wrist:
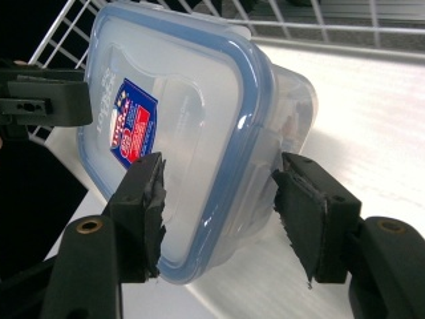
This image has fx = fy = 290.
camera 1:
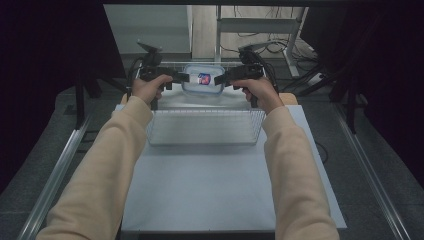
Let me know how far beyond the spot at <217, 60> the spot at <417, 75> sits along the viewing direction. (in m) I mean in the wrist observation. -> 0.204 m
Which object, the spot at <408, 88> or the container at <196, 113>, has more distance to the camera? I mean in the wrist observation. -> the spot at <408, 88>
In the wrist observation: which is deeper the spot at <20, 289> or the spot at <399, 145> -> the spot at <399, 145>
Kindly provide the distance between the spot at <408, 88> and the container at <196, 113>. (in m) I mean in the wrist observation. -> 0.288 m
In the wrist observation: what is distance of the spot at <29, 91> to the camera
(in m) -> 0.142 m
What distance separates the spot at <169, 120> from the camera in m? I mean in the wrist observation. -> 0.126 m
